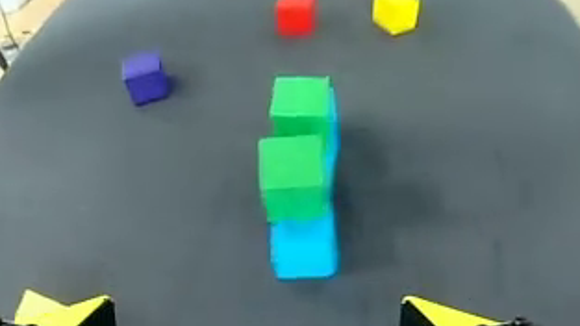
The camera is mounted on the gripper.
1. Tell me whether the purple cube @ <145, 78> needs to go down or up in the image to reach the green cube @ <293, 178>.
down
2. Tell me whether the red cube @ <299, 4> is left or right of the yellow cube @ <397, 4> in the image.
left
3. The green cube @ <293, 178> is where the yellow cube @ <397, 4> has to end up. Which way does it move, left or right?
left
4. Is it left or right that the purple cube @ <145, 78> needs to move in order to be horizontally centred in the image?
right
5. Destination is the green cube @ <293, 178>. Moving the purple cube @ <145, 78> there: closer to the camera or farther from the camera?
closer
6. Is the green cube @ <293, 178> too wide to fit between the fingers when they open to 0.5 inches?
Yes
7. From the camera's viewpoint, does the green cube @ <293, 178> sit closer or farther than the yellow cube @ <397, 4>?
closer
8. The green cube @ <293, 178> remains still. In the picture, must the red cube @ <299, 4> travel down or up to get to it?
down
